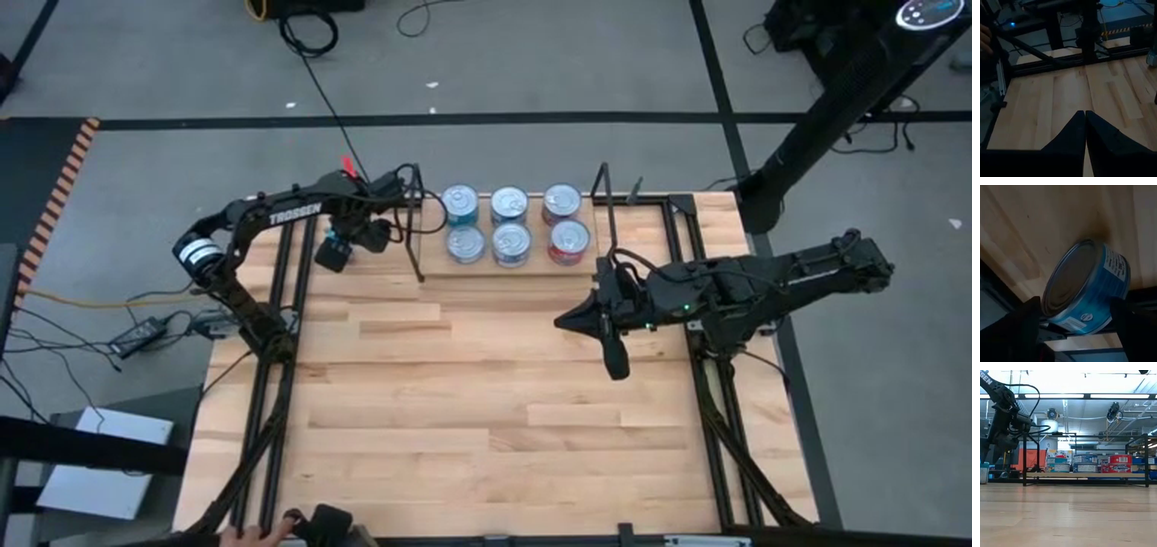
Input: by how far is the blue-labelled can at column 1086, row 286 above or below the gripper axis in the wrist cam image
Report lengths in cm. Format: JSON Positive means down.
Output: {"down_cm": -1.4}
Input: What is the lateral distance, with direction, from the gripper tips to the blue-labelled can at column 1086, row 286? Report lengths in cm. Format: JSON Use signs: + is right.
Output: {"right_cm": 0.4}
